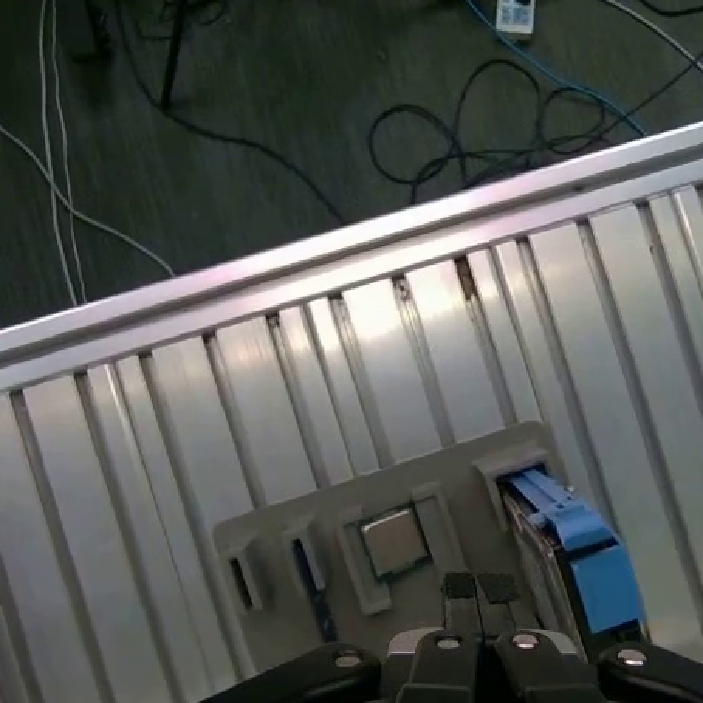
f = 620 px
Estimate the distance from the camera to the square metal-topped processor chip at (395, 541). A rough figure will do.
~35 cm
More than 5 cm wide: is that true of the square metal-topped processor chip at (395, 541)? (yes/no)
No
